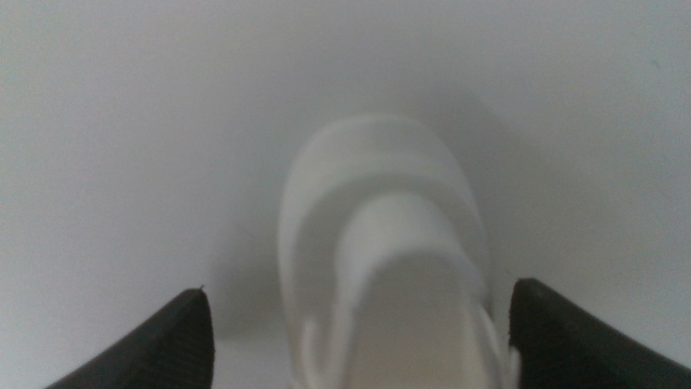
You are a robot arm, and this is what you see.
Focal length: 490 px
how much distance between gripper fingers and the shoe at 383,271 0.011 m
